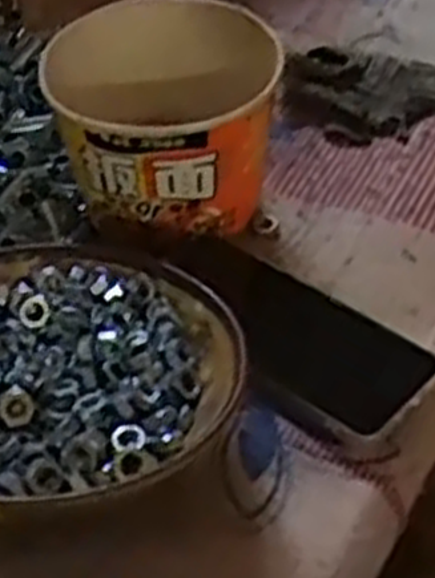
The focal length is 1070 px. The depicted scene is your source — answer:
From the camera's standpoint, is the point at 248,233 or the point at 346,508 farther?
the point at 248,233

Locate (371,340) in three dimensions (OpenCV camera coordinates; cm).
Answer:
(8.4, 2.7, 60.4)

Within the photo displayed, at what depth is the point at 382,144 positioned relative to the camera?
733 mm

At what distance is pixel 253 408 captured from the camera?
0.556 m

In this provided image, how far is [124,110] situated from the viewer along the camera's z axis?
70.0 centimetres

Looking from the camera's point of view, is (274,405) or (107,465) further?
(274,405)

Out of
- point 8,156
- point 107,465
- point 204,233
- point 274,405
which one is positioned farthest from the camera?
point 8,156

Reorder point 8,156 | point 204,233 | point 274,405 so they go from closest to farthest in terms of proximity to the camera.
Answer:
point 274,405, point 204,233, point 8,156

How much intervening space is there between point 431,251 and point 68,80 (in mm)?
255

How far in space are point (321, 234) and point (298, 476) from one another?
188mm

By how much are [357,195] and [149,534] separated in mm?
289

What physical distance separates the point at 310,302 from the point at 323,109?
189mm

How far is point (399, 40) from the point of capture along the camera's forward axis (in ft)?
2.820

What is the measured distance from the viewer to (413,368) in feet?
1.944

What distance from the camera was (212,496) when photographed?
1.681 feet

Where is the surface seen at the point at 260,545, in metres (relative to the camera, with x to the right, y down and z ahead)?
(0.018, 0.114, 0.499)

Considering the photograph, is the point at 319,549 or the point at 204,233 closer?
the point at 319,549

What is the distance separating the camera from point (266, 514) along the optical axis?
20.20 inches

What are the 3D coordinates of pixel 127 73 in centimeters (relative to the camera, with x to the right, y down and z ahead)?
(-5.9, -14.1, 68.9)

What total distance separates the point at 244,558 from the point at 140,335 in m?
0.120

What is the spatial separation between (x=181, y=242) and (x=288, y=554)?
20.9 cm

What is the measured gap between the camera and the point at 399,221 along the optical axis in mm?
678

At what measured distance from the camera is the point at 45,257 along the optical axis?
0.579 meters
